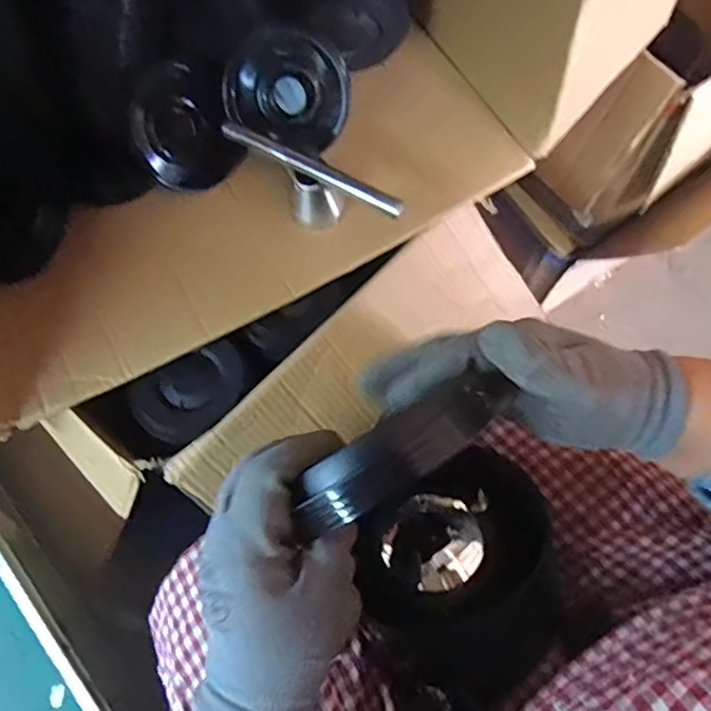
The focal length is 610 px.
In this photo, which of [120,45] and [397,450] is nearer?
[397,450]

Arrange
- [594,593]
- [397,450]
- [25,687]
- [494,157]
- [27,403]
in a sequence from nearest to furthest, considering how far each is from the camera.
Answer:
[397,450]
[594,593]
[25,687]
[27,403]
[494,157]

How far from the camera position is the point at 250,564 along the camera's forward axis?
0.262 metres

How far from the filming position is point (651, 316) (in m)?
1.380

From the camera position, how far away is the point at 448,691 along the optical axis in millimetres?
368

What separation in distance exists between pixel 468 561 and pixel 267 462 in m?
0.165

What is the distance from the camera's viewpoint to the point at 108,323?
603 millimetres

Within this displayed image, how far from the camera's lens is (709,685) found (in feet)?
0.736

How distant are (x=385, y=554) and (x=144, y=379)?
0.328 metres

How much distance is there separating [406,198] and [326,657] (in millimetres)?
476

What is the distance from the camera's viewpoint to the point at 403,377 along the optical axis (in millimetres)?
319

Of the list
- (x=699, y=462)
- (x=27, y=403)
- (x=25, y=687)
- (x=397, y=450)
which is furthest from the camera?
(x=27, y=403)

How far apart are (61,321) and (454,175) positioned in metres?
0.425

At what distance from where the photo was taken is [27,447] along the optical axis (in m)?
0.674

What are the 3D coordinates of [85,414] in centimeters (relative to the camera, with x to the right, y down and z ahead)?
(-25.5, 5.6, 57.8)

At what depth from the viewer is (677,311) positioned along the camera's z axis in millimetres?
1396

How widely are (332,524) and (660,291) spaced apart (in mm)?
1346

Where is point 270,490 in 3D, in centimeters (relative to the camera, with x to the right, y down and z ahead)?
(-3.7, 6.0, 27.0)

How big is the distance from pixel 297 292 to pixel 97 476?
0.265 meters

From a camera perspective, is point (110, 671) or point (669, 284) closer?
point (110, 671)

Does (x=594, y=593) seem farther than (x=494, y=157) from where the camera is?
No

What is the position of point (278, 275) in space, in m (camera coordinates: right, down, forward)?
(-0.077, -0.080, 0.613)

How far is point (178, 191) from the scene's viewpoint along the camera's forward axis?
623mm
